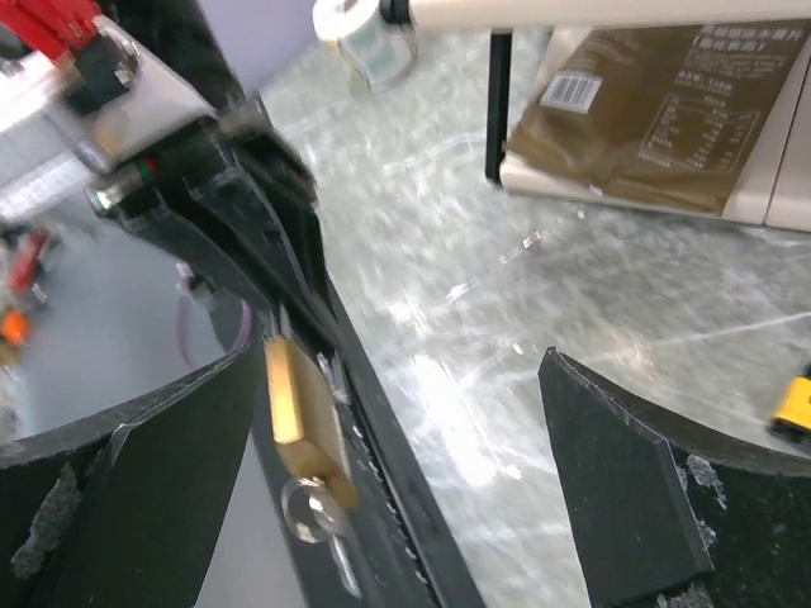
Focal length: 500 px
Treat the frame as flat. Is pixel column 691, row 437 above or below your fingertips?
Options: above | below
below
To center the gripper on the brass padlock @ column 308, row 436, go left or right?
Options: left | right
left
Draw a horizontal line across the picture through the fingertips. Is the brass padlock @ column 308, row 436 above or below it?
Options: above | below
below
